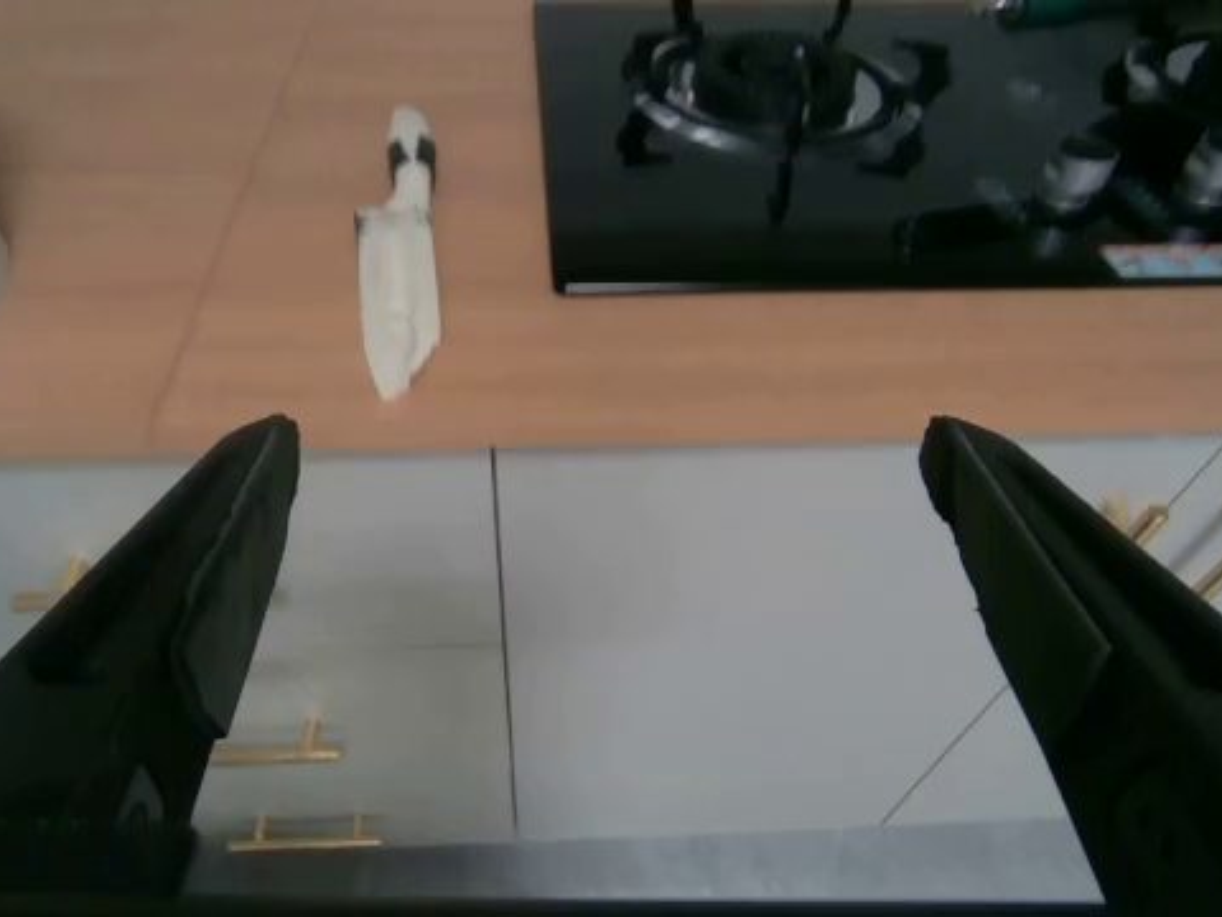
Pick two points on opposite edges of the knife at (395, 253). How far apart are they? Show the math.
Actual span ≈ 4.2 cm
Edge pixels: (360, 254), (434, 252)
Span in pixels = √((434 - 360)² + (254 - 252)²) = 74 px
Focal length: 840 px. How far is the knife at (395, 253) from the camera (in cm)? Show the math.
Distance = focal length · actual span / span in pixels = 840 · 4.2 / 74 = 47.7 cm
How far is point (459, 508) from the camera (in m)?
0.466
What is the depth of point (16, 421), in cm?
38.8
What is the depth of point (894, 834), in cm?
103.5
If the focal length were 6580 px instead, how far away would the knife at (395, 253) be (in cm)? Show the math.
Distance = focal length · actual span / span in pixels = 6580 · 4.2 / 74 = 373.5 cm
